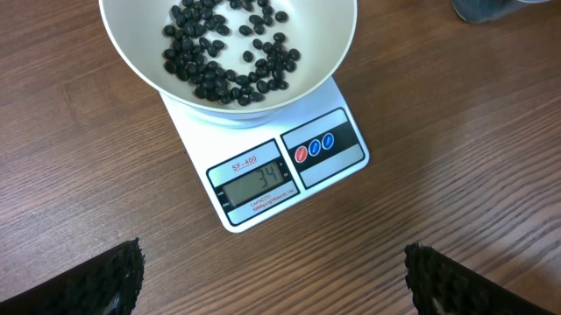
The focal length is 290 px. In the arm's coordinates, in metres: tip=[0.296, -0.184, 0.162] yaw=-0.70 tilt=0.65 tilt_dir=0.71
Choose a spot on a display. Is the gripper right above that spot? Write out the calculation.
Display: at (264, 178)
Spot straight below the gripper: (257, 227)
Gap right in the image ≈ 0.004 m
Gap up in the image ≈ 0.043 m
Image right, in the arm's axes = (cos(yaw), sin(yaw)) = (cos(-0.70), sin(-0.70)) = (0.765, -0.644)
Image up, in the arm's axes = (-sin(yaw), cos(yaw)) = (0.644, 0.765)
Move = gap right · image right + gap up · image up = 0.004 · (0.765, -0.644) + 0.043 · (0.644, 0.765) = (0.031, 0.030) m
Target = tip + move = (0.296, -0.184) + (0.031, 0.030) = (0.327, -0.154) m
Distance to move = √(0.031² + 0.030²) = 0.043 m
Lined up (within 0.02 m)? 0.043 ≥ 0.02, so no
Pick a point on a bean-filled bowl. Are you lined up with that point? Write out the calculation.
Bean-filled bowl: at (237, 56)
Spot straight below the gripper: (257, 227)
Gap right in the image ≈ -0.023 m
Gap up in the image ≈ 0.147 m
Image right, in the arm's axes = (cos(yaw), sin(yaw)) = (cos(-0.70), sin(-0.70)) = (0.765, -0.644)
Image up, in the arm's axes = (-sin(yaw), cos(yaw)) = (0.644, 0.765)
Move = gap right · image right + gap up · image up = -0.023 · (0.765, -0.644) + 0.147 · (0.644, 0.765) = (0.077, 0.127) m
Target = tip + move = (0.296, -0.184) + (0.077, 0.127) = (0.373, -0.057) m
Distance to move = √(0.077² + 0.127²) = 0.149 m
Lined up (within 0.02 m)? 0.149 ≥ 0.02, so no
